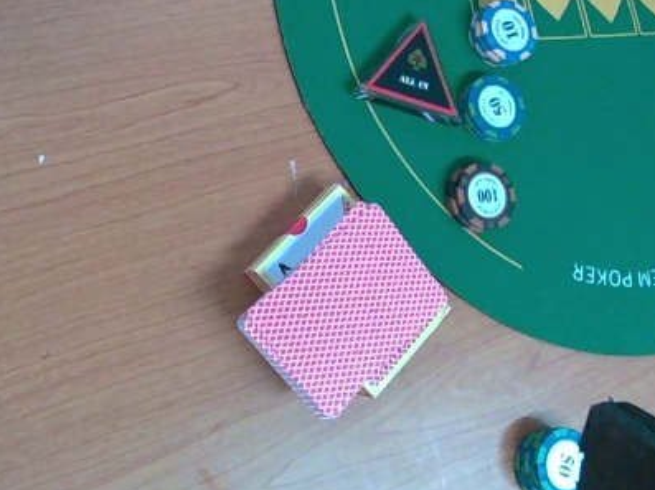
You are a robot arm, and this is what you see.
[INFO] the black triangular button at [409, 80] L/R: right
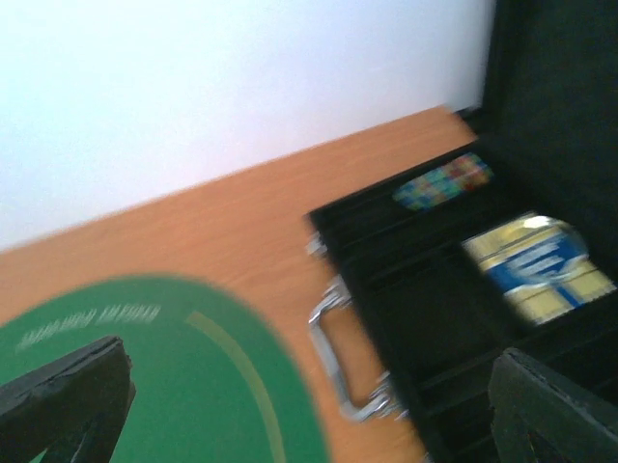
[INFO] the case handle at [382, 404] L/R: right
